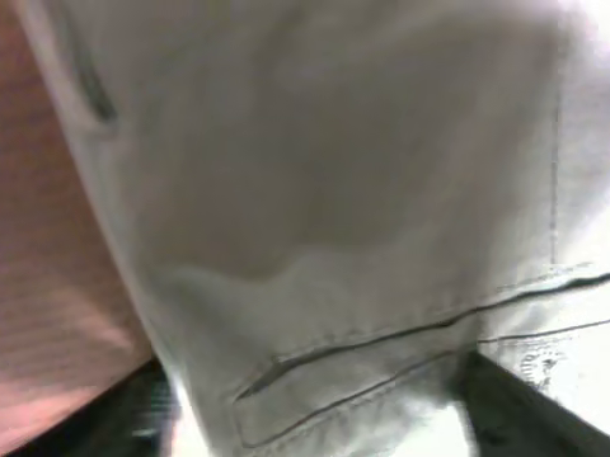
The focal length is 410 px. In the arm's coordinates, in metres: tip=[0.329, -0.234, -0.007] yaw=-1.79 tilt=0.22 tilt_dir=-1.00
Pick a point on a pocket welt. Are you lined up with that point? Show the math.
Pocket welt: pixel (346, 373)
Where the gripper would land: (311, 371)
Error right in the picture ≈ 0.008 m
Error up in the picture ≈ -0.001 m
Picture right, in the arm's axes = (cos(yaw), sin(yaw)) = (cos(-1.79), sin(-1.79)) = (-0.217, -0.976)
Picture up, in the arm's axes = (-sin(yaw), cos(yaw)) = (0.976, -0.217)
Move = error right * picture right + error up * picture up = 0.008 * (-0.217, -0.976) + (-0.001) * (0.976, -0.217) = (-0.003, -0.008) m
Goal = tip + move = (0.329, -0.234) + (-0.003, -0.008) = (0.326, -0.242) m
Distance to move = sqrt((-0.003)^2 + (-0.008)^2) = 0.009 m
Lined up (within 0.02 m)? 0.009 < 0.02, so yes
